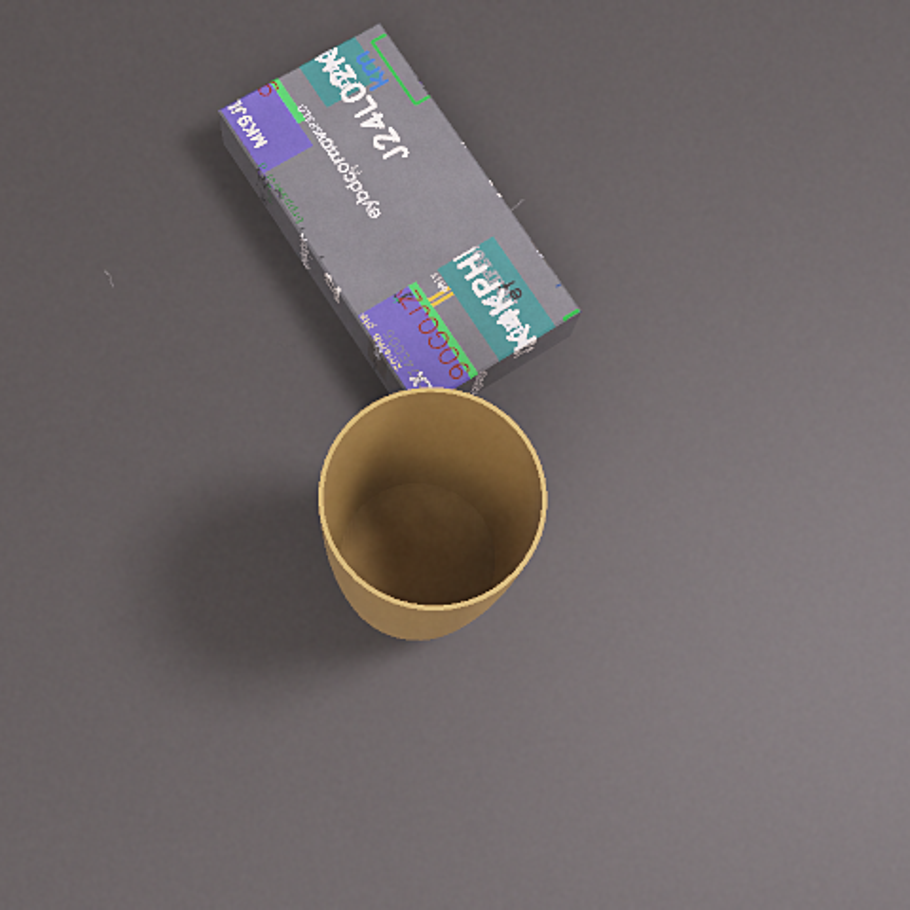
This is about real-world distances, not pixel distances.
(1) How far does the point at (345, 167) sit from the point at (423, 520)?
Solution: 11.2 cm.
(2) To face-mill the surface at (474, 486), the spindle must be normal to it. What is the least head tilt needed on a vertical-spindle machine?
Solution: 86 degrees.
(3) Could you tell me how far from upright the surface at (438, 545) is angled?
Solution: 90 degrees.
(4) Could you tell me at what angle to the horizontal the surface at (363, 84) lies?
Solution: 0 degrees.
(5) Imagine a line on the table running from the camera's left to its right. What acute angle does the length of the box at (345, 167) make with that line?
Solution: 57 degrees.
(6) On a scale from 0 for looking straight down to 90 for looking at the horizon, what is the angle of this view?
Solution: 15 degrees.
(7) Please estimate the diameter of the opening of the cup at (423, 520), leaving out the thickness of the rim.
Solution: 5.5 cm.
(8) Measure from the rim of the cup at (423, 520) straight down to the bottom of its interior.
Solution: 8.4 cm.
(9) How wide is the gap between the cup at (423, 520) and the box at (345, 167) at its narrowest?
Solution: 1.5 cm.
